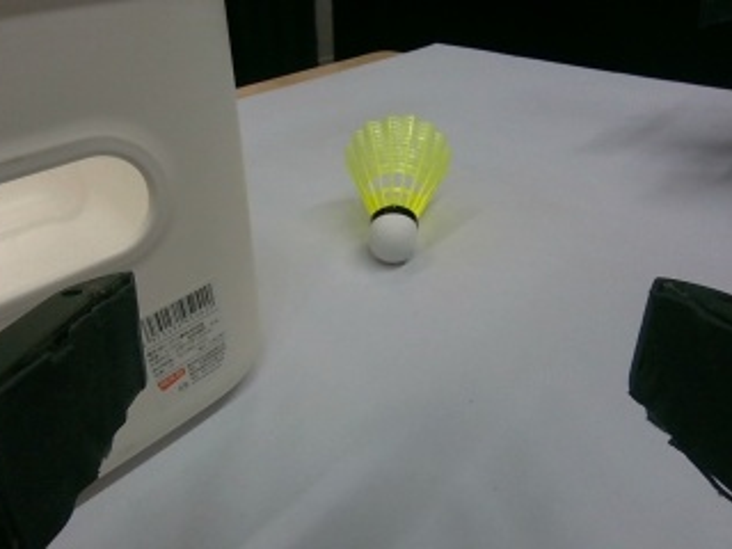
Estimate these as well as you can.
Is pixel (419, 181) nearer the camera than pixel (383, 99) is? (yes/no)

yes

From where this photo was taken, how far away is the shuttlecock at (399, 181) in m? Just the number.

0.275

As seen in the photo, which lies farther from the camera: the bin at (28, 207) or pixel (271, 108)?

pixel (271, 108)

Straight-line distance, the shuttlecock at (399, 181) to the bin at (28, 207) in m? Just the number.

0.246

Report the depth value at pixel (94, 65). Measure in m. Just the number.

0.107

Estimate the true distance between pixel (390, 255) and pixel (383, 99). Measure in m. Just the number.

0.298

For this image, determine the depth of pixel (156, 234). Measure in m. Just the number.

0.132

